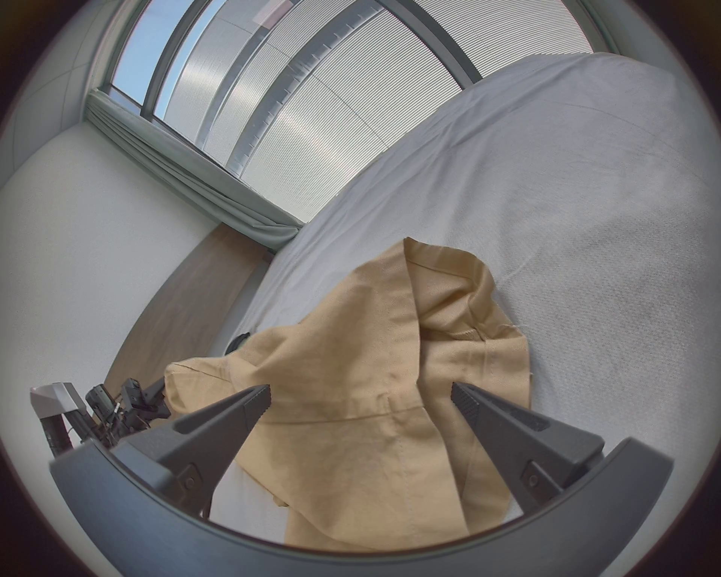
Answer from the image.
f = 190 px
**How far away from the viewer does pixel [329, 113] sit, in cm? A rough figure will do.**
81

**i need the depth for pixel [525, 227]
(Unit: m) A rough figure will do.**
0.12

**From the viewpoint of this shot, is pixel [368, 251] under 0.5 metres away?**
yes

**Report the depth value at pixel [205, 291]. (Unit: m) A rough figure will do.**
0.91

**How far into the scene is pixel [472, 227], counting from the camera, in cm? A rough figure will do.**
16

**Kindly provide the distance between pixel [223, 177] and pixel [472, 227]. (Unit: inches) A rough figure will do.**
54

